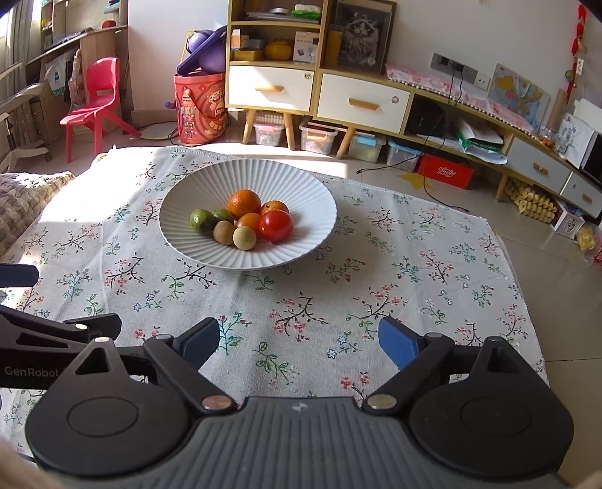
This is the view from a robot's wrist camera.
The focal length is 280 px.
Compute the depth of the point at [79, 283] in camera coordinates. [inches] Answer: 10.0
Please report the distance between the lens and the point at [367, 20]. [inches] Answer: 35.3
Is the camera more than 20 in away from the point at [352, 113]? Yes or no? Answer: Yes
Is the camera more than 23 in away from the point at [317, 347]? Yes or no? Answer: No
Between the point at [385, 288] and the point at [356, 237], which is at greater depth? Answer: point at [356, 237]
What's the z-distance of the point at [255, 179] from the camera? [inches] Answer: 15.0
